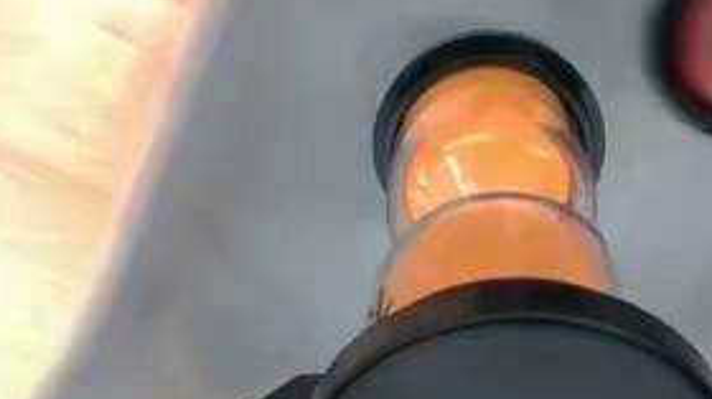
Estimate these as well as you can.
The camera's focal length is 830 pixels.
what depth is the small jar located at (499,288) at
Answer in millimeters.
81 millimeters
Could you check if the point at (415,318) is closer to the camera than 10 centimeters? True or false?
true
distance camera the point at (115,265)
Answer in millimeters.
204 millimeters
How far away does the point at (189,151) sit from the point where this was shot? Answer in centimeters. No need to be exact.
20 centimeters
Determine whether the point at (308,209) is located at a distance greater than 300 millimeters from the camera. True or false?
false
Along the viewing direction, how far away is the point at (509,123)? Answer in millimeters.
144 millimeters
